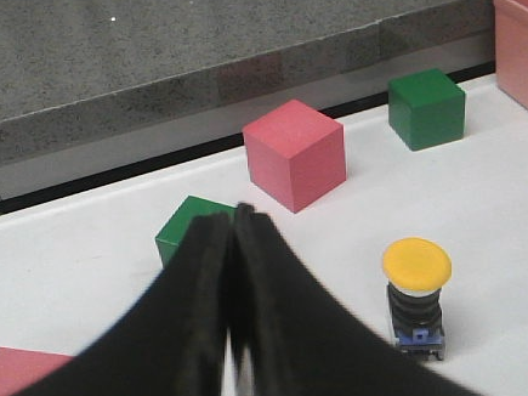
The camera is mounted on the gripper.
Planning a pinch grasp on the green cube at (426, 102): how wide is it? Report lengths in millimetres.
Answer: 69
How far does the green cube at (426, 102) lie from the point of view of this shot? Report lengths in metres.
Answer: 0.509
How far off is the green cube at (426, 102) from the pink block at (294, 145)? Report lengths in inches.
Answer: 5.0
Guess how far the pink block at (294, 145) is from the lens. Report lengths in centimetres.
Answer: 47.3
